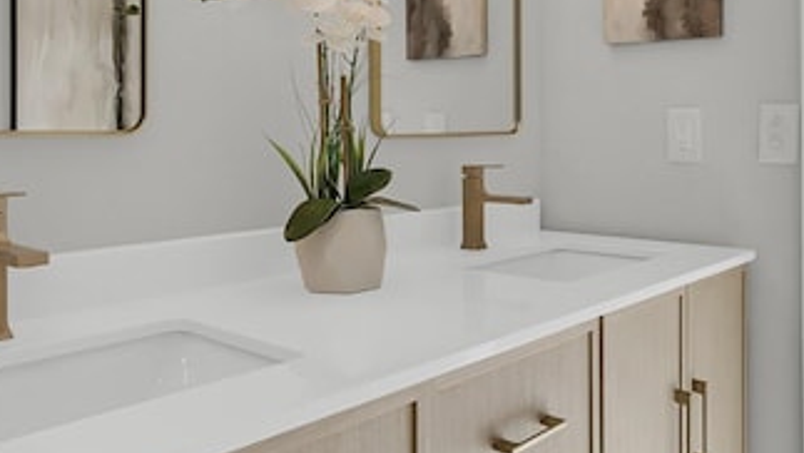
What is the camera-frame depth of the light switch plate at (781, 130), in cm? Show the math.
Edge pixels: (779, 103), (778, 165)
True size across the line of sight ≈ 13.0 cm
Size in the image = √((779 − 778)² + (165 − 103)²) = 62 px
Focal length ≈ 810 px
Depth = focal length × true size / size in the image = 810 × 13.0 / 62 = 169.8 cm
